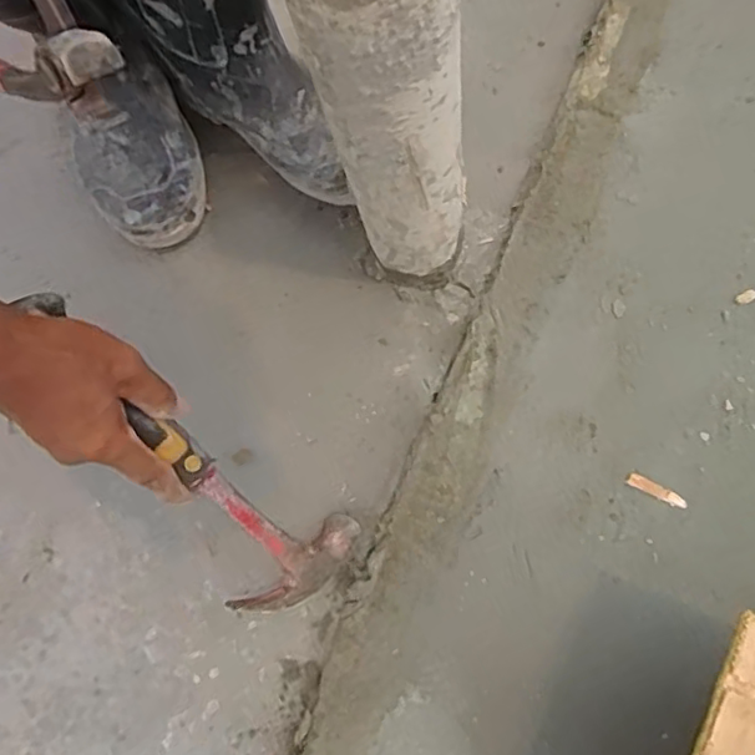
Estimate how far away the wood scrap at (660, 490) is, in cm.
53.6
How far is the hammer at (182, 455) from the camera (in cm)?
46.4
